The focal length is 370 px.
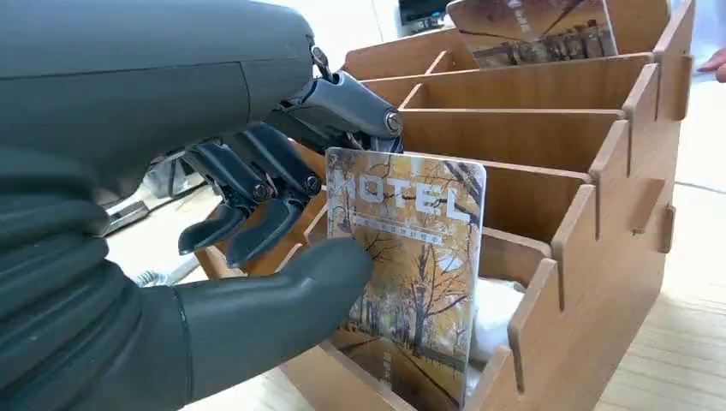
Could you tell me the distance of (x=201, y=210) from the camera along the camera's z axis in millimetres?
512

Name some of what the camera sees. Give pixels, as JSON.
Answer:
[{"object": "organizer", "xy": [599, 223]}]
